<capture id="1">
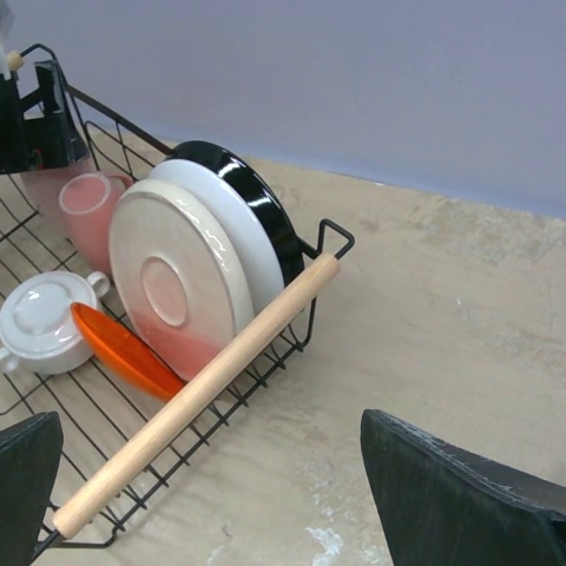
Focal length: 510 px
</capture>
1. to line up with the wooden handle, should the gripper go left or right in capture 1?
left
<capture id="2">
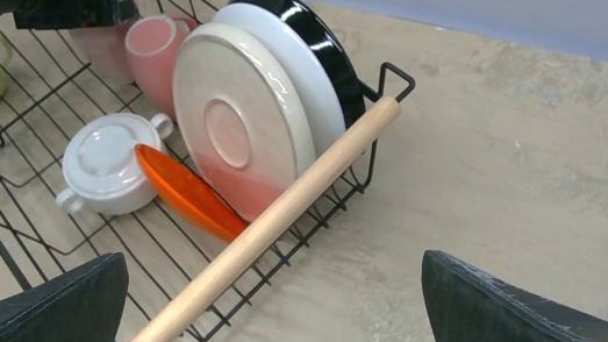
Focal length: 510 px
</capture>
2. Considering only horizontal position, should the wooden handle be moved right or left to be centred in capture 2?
right
